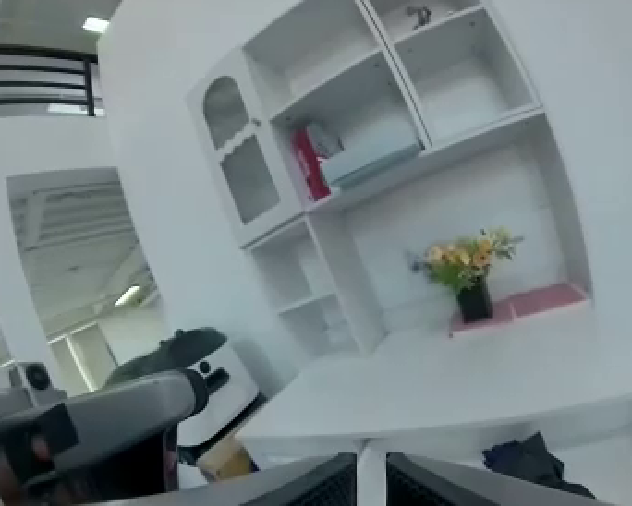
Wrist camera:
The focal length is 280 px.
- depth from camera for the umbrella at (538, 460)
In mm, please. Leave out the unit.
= 244
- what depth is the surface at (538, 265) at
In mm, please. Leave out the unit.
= 713
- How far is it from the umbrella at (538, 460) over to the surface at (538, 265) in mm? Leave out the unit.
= 671
